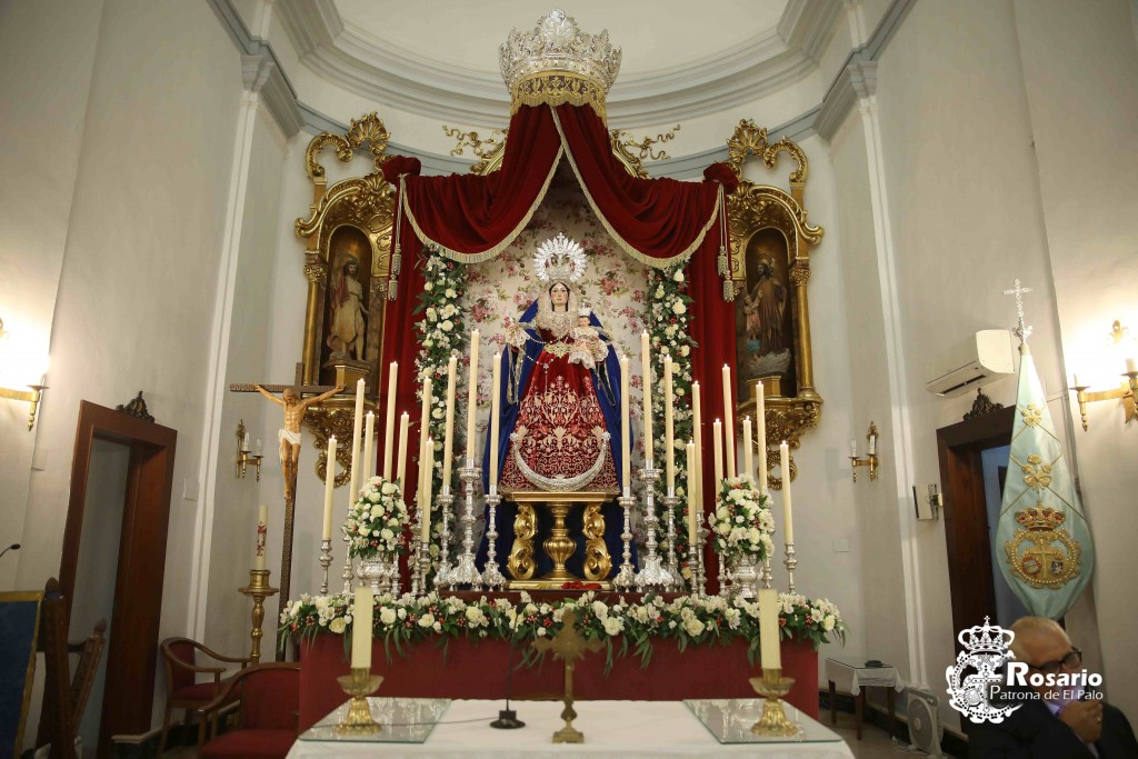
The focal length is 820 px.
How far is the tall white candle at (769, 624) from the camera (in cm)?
259.6
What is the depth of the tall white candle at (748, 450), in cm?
498.0
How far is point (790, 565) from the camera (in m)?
4.566
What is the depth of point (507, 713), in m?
2.637
